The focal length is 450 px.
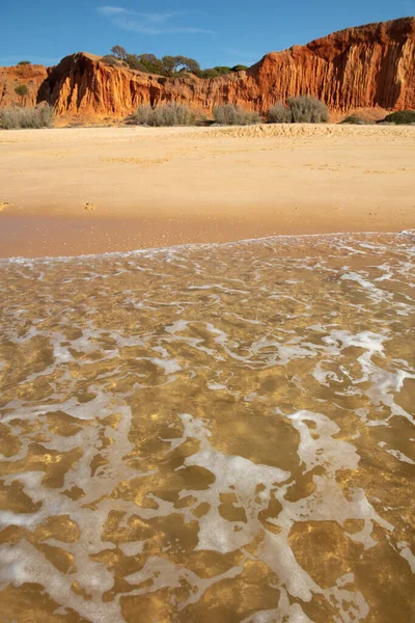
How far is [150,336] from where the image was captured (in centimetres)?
306

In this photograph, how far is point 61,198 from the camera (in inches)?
315

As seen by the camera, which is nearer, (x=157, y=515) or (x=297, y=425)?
(x=157, y=515)

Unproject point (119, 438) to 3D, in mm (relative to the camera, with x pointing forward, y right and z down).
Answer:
(2072, -401, 581)

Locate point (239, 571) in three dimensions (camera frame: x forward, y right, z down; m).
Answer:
(1.48, 0.10, 0.85)

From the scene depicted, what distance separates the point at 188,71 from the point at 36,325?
156ft

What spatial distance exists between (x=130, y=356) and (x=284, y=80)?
39620 mm

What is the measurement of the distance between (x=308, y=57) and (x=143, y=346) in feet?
133

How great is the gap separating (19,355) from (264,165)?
30.4 ft

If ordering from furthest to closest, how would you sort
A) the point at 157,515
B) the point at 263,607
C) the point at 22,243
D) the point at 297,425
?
1. the point at 22,243
2. the point at 297,425
3. the point at 157,515
4. the point at 263,607

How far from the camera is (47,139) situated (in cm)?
1791

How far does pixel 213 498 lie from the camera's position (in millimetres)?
1765

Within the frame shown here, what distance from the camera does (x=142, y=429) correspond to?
2133 mm

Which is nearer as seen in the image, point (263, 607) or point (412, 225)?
point (263, 607)

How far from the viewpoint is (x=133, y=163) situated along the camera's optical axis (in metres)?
11.5

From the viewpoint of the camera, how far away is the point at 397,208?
7.21 meters

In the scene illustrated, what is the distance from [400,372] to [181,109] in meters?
26.1

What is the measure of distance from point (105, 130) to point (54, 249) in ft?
61.9

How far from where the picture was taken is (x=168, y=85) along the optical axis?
39.1 m

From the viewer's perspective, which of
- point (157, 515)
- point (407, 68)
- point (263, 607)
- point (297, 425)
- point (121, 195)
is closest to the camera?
point (263, 607)

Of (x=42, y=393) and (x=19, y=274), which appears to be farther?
(x=19, y=274)

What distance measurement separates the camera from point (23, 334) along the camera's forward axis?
3.10 m

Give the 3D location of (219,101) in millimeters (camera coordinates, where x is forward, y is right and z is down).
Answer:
(37156, 978, -17214)
